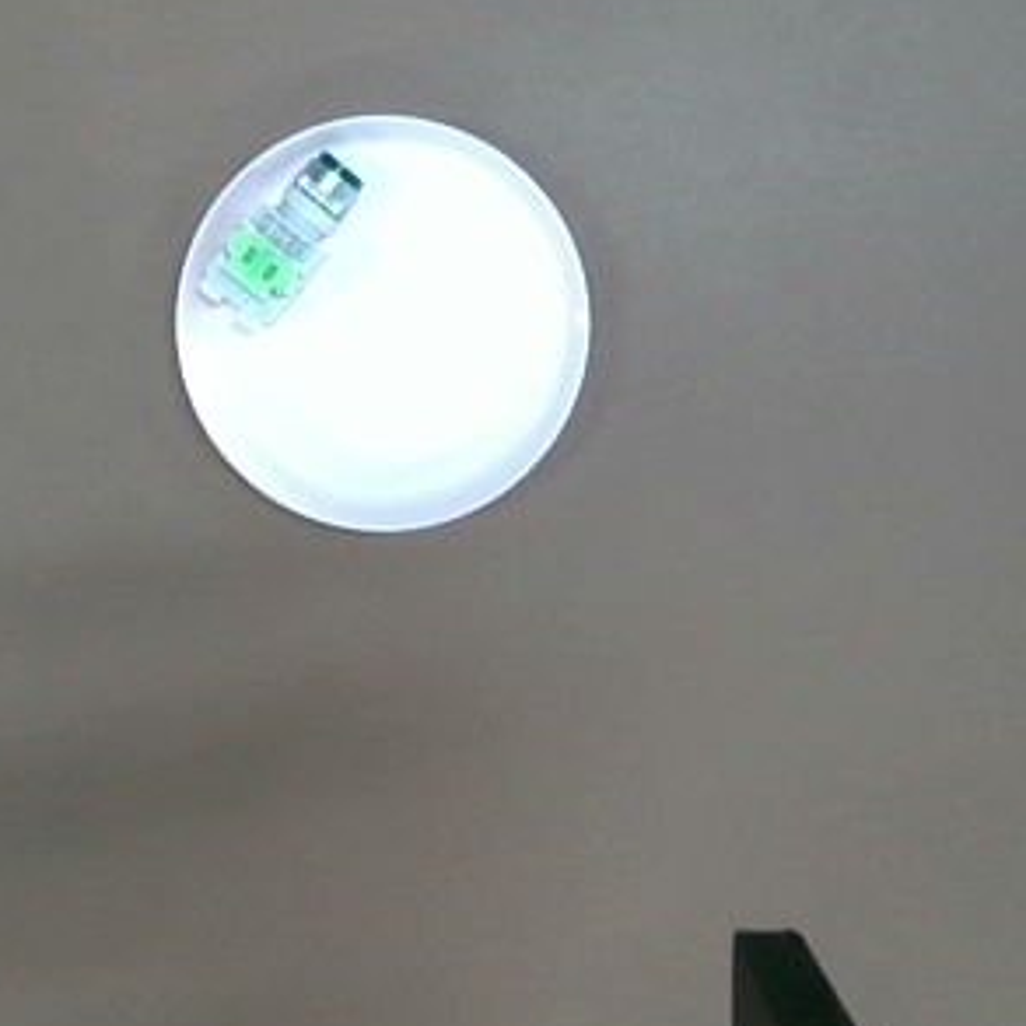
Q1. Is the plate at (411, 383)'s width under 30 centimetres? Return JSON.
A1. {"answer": true}

